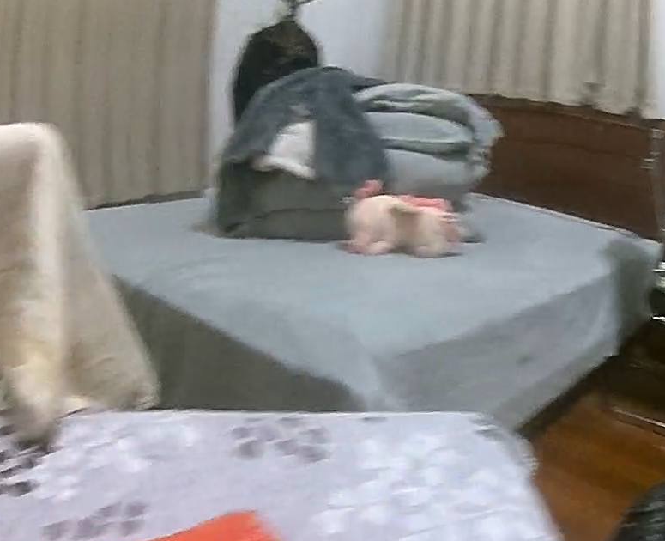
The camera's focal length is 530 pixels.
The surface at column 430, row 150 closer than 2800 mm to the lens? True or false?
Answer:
true
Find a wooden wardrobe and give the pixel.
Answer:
not in this picture
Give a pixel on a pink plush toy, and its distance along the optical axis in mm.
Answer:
column 402, row 223, 1337 mm
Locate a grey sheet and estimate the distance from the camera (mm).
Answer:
column 393, row 300, 962 mm
